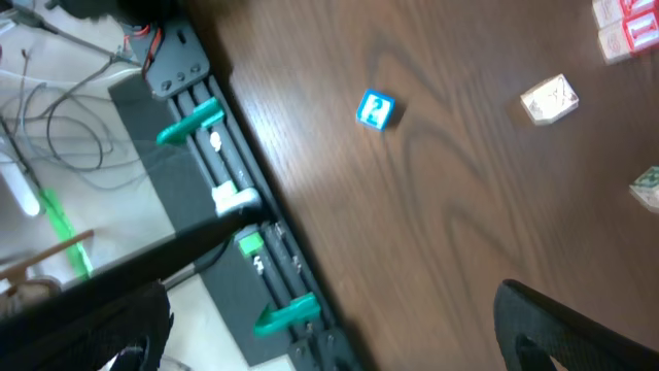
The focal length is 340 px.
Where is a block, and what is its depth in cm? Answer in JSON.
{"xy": [550, 101], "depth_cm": 30.6}
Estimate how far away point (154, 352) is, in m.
0.090
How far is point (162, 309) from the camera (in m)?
0.093
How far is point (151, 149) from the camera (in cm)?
73.6
